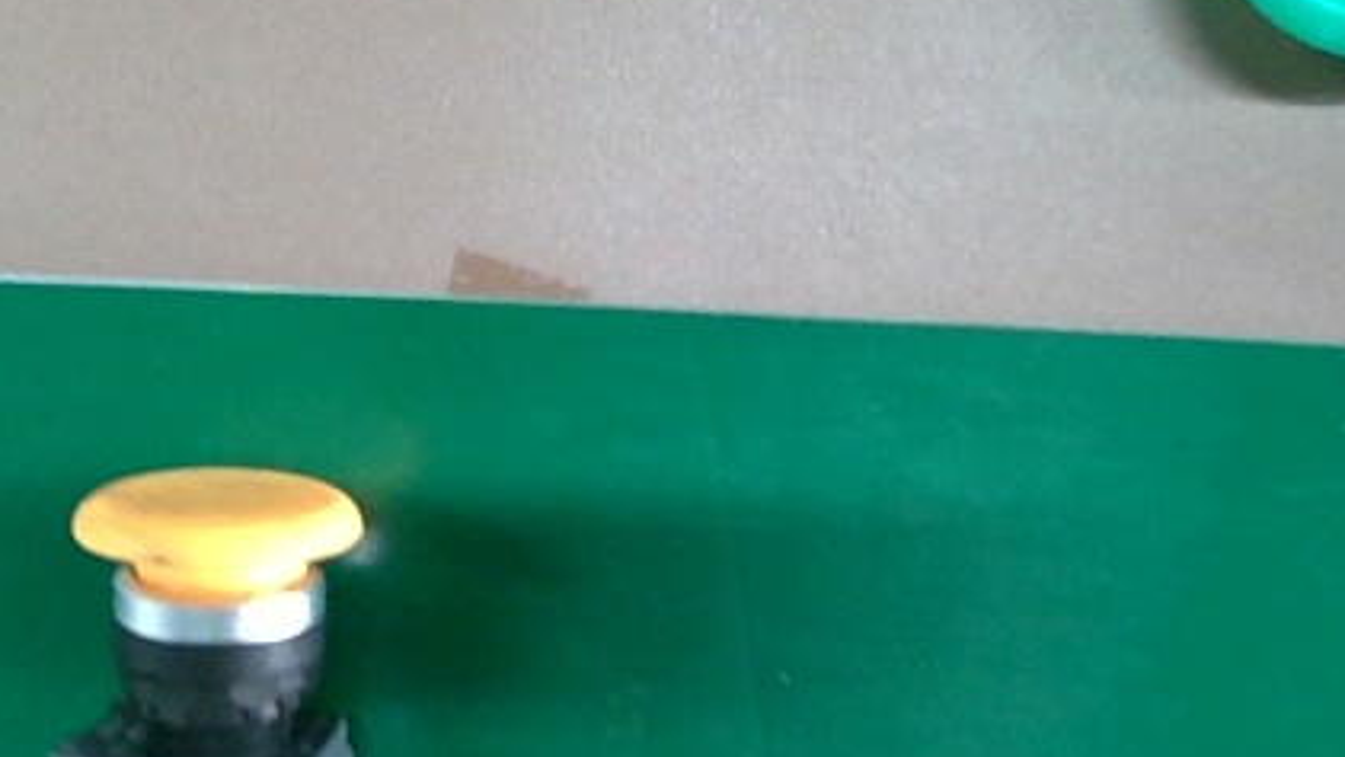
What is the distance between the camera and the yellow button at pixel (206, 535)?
The range from the camera to the yellow button at pixel (206, 535) is 0.164 m.
